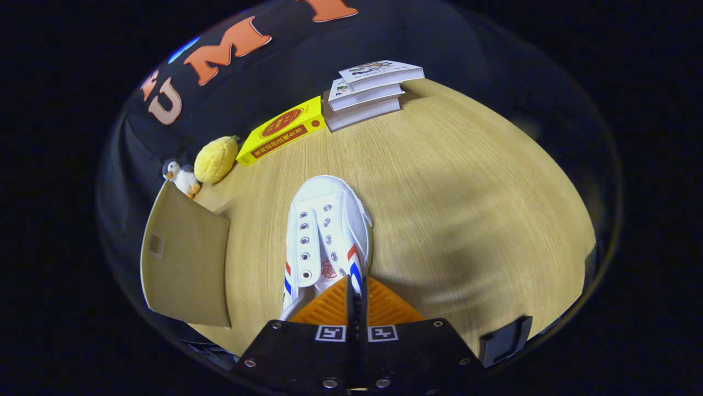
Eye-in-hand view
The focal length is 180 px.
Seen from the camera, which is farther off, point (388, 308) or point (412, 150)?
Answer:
Point (412, 150) is further.
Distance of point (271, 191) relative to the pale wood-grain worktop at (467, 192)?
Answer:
Looks like 30.3 centimetres.
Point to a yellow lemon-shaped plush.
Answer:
(216, 160)
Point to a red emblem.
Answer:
(280, 131)
